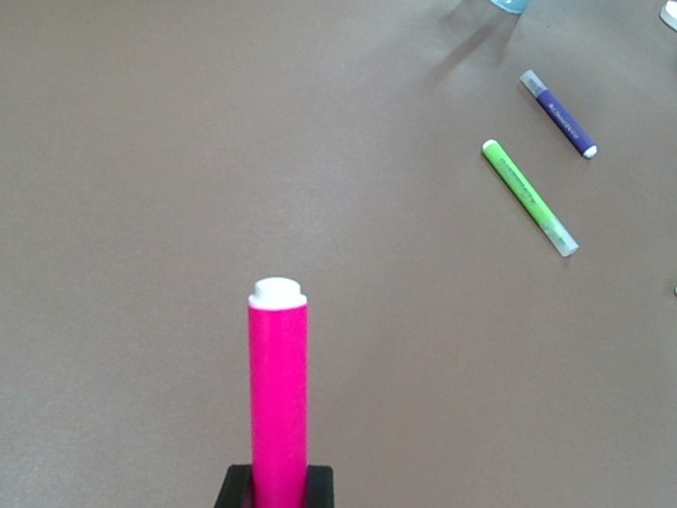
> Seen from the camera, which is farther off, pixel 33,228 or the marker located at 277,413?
pixel 33,228
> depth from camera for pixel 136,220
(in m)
0.305
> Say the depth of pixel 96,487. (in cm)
21.7
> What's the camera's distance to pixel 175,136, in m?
0.357
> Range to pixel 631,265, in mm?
488
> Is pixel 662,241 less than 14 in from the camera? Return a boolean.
false
